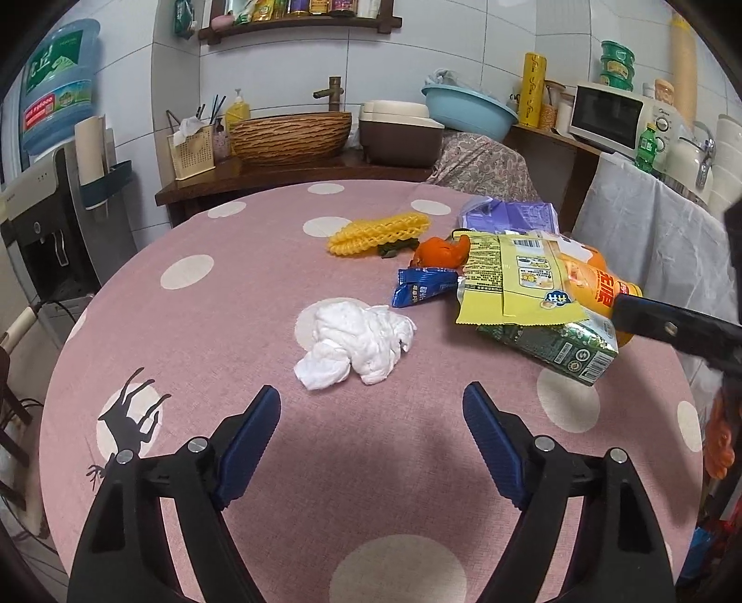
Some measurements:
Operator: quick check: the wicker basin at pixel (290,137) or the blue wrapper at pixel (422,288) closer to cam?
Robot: The closer one is the blue wrapper.
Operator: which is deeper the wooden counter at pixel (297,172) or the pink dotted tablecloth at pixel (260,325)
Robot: The wooden counter, it's more distant.
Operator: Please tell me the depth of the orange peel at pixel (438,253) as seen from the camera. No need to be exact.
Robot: 23 cm from the camera.
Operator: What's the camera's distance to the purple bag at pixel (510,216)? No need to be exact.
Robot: Approximately 38 cm.
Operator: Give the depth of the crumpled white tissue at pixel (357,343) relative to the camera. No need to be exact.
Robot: About 18 cm.
